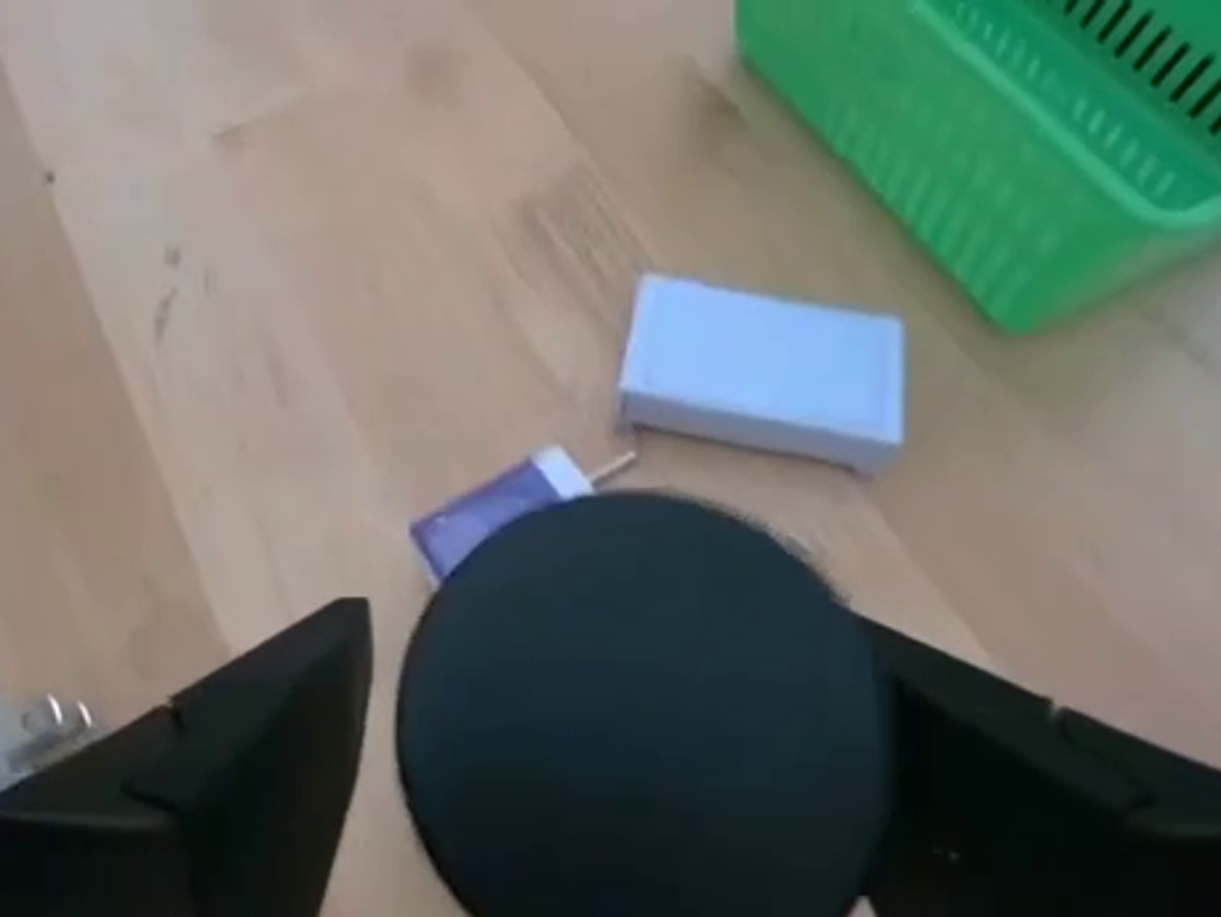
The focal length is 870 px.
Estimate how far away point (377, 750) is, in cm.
17.4
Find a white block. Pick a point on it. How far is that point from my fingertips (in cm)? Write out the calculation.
Where the fingertips would meet: at (578, 630), depth ≈ 10.9 cm
White block: at (761, 369), depth ≈ 19.3 cm
Forward = object depth − fingertip depth = 19.3 − 10.9 = 8.4 cm
Right of the fingertips ≈ 4.9 cm
Down from the fingertips ≈ -4.4 cm
Straight-line distance = √(forward² + right² + down²) = √(8.4² + 4.9² + (-4.4)²) = 10.7 cm
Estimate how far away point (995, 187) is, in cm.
18.7
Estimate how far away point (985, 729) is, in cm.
7.0
